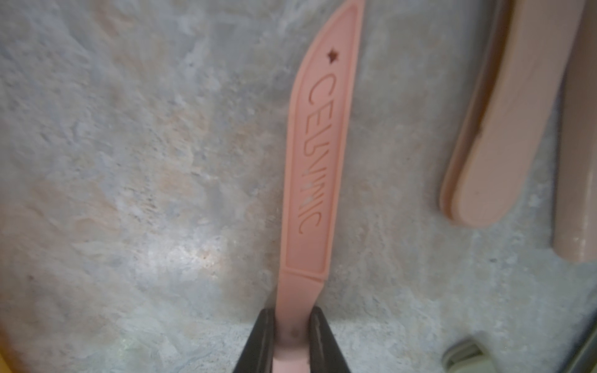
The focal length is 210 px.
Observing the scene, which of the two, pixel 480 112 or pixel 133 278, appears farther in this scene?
pixel 133 278

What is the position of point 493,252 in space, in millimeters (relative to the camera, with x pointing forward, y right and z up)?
(91, 88, -23)

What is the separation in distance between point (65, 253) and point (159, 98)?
0.07 m

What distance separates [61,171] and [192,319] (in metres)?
0.08

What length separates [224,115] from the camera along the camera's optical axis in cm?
7.3

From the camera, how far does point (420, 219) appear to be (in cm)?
8.5

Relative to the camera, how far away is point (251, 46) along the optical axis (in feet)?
0.22

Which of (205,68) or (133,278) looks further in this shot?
(133,278)

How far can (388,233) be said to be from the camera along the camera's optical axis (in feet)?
0.28

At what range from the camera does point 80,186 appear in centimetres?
7.9

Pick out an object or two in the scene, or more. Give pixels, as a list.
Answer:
- smooth pink knife (318, 161)

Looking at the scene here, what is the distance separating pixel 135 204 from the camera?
0.267ft

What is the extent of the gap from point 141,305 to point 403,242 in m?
0.12

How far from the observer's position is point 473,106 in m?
0.07

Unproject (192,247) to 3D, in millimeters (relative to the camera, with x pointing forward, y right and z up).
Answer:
(87, -41, -20)

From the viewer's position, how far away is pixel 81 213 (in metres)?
0.08

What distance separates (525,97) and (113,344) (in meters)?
0.19

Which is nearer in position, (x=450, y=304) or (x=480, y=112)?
(x=480, y=112)
